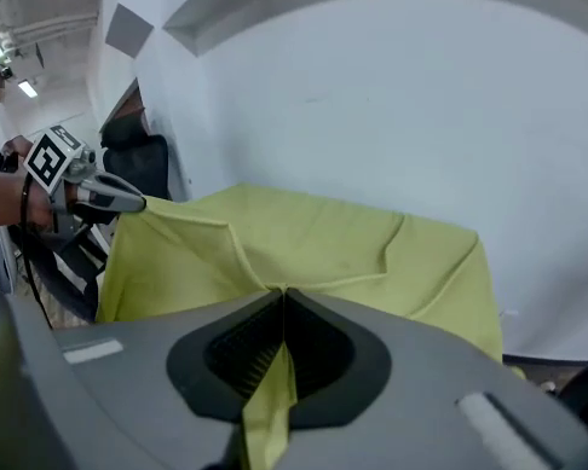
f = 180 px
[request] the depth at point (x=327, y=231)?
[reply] 0.443 meters.
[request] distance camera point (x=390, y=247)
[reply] 0.381 meters.
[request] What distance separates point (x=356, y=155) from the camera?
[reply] 0.504 meters.
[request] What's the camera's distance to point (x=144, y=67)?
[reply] 0.495 meters.
